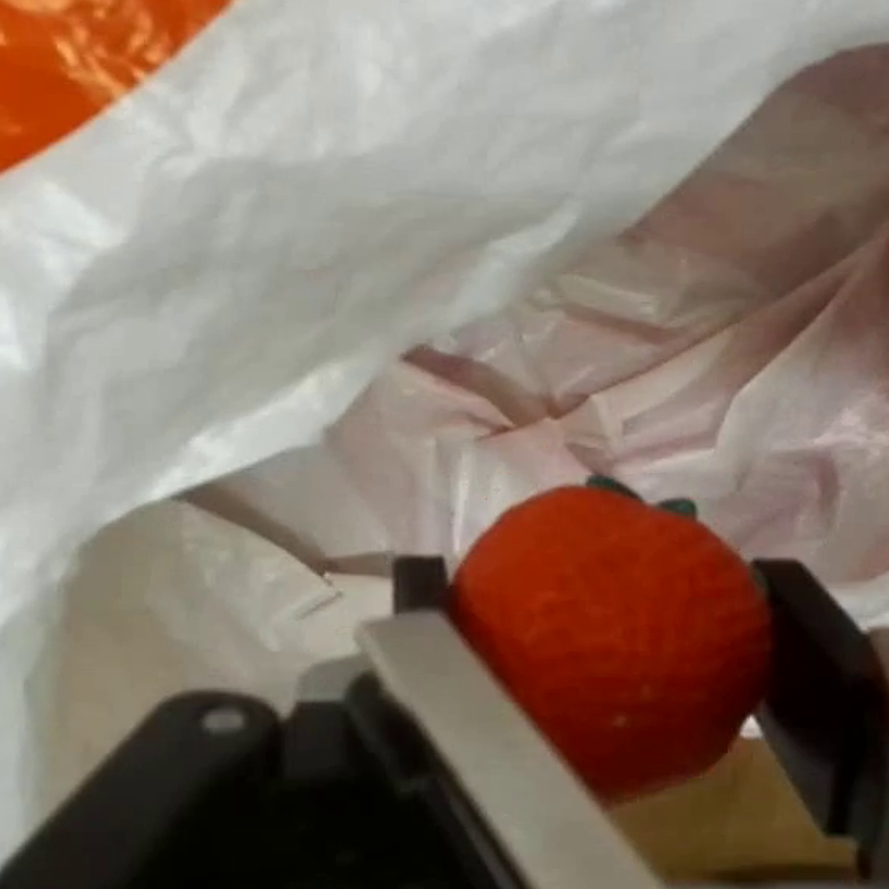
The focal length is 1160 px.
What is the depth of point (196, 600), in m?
0.302
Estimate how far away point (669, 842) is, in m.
0.318
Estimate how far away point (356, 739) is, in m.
0.119
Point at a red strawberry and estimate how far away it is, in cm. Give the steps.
Location: (616, 652)
Opposite edges: (522, 501), (728, 748)
Size in the image = √((728 − 522)² + (748 − 501)²) = 322 px
Physical size ≈ 4.0 cm
Distance = focal length × physical size ÷ size in the image = 1160 × 4.0 ÷ 322 = 14.4 cm
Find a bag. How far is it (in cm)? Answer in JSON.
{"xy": [734, 413], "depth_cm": 26.5}
